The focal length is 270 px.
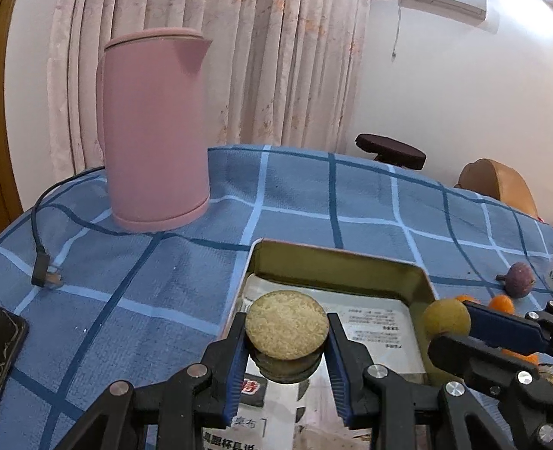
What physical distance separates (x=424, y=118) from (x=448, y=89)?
1.325 ft

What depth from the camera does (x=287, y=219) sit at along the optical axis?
1.122ft

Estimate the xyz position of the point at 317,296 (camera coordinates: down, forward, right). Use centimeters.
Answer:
(6.2, 22.6, 3.6)

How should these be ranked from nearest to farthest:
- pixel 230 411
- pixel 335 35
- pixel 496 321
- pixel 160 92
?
pixel 230 411 → pixel 496 321 → pixel 160 92 → pixel 335 35

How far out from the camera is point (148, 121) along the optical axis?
9.18 inches

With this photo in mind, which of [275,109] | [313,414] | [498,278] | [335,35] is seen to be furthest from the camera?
[335,35]

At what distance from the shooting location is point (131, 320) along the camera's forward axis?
0.177 m

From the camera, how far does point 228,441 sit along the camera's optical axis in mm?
111

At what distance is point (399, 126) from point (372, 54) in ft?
2.547

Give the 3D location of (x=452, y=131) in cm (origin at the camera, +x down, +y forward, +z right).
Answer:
(-93.8, 200.3, 165.4)

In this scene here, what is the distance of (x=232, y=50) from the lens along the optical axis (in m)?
0.993

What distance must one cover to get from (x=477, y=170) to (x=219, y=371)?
6.598 feet

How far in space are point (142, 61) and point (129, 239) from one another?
192mm

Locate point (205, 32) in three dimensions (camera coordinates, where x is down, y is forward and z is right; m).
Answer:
(-0.838, 0.888, -0.308)

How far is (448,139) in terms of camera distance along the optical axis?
2.058 metres

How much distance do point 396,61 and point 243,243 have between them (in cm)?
263.0

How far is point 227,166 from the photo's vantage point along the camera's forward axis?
395 mm

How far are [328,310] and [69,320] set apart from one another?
0.226 metres

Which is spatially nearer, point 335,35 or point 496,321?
point 496,321

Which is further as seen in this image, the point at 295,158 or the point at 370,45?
the point at 370,45

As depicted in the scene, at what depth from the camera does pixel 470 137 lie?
6.279 feet

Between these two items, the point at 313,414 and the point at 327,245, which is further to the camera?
the point at 327,245

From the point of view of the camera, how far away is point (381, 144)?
193.7 centimetres
